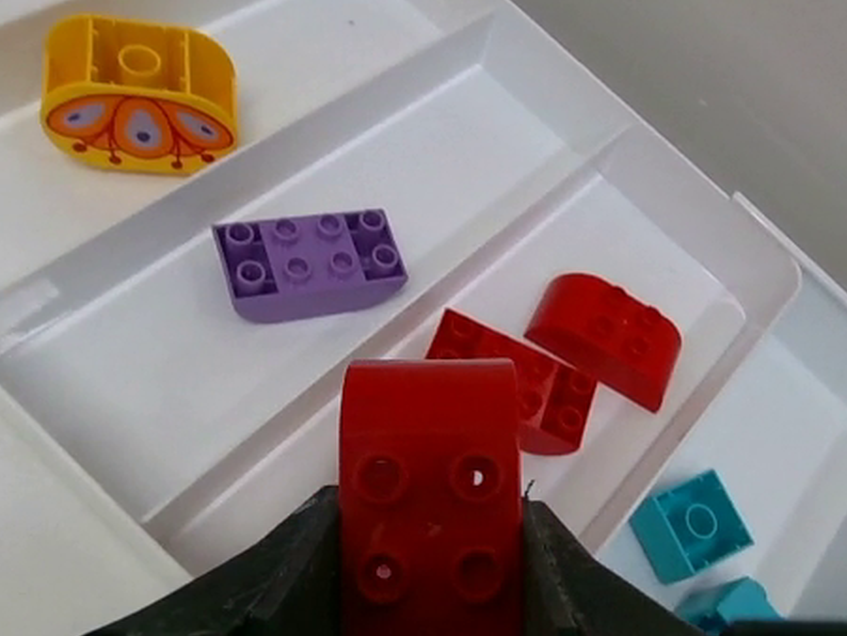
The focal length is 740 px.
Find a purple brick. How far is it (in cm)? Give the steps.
Pixel: (305, 266)
Edge pixels: (305, 217), (319, 314)
Size in the image = √((319 − 305)² + (314 − 217)²) = 98 px
Real size ≈ 3.5 cm
Depth = focal length × real size / size in the image = 740 × 3.5 / 98 = 26.4 cm
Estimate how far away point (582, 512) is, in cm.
27.5
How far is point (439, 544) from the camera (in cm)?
12.5
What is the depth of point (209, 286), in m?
0.265
